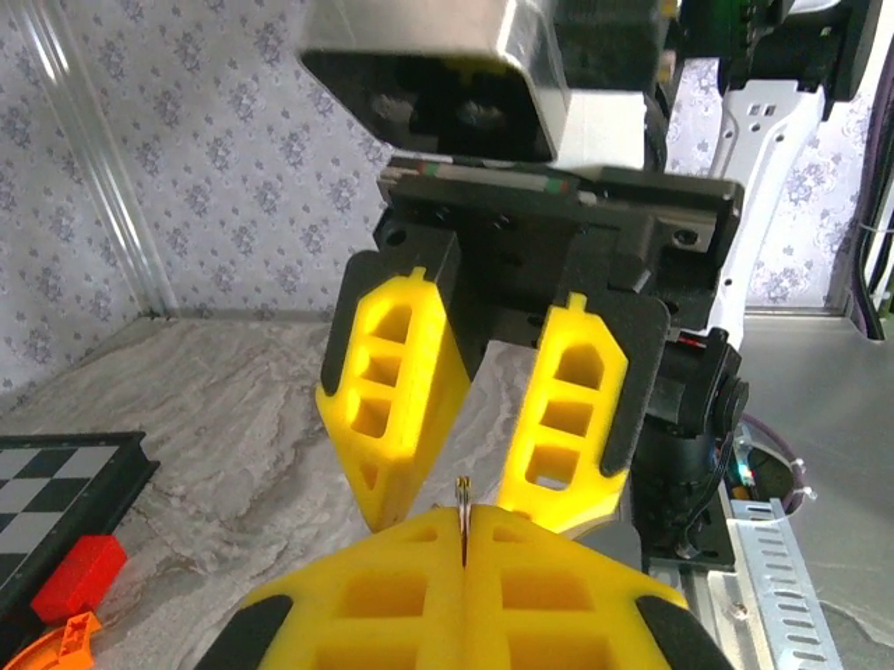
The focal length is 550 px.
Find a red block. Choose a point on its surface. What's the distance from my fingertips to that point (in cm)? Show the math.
Where the fingertips would meet: at (461, 542), depth ≈ 9.3 cm
Red block: at (73, 592), depth ≈ 40.0 cm
Ahead = object depth - fingertip depth = 40.0 - 9.3 = 30.7 cm
Right of the fingertips ≈ -28.2 cm
Down from the fingertips ≈ 15.5 cm
Total distance = √(ahead² + right² + down²) = √(30.7² + (-28.2)² + 15.5²) = 44.5 cm
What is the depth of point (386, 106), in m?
0.109
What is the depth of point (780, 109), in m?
0.380
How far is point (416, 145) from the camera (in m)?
0.127
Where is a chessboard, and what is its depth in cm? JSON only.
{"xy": [70, 487], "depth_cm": 47.7}
